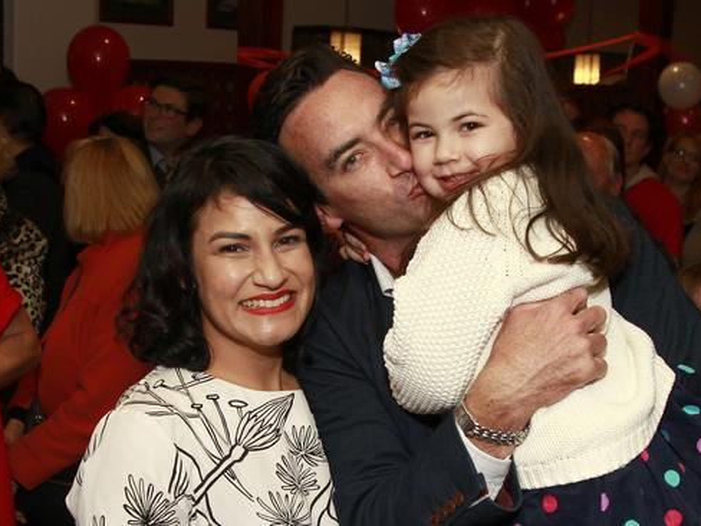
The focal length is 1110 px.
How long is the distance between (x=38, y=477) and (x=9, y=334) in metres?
0.42

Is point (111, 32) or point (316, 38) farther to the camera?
point (316, 38)

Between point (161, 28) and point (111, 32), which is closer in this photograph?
point (111, 32)

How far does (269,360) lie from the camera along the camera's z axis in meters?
1.94

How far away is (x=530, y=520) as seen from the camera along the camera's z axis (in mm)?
1567

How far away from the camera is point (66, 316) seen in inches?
125

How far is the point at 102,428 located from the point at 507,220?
702 mm

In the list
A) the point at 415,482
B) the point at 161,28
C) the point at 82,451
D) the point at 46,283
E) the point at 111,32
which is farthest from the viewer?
the point at 161,28

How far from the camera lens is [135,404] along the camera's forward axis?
1.74 metres

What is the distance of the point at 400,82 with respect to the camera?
191 cm

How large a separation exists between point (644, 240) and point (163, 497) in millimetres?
913

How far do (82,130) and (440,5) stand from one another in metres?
2.76

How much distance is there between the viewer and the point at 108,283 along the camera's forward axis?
10.3 ft

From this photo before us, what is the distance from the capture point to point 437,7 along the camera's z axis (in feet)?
17.8

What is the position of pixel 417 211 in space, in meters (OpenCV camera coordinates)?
(0.12, -0.09, 2.03)

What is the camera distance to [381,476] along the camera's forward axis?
166 centimetres

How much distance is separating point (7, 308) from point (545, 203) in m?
1.73

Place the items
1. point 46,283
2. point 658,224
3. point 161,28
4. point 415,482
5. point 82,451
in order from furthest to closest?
point 161,28
point 658,224
point 46,283
point 82,451
point 415,482

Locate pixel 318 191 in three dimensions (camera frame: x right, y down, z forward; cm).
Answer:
(-6, -13, 203)

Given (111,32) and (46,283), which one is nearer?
(46,283)

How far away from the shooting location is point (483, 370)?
1.57m

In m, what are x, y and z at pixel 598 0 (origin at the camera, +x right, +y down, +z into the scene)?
(3.14, -3.32, 13.91)

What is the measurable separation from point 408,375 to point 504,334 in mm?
153
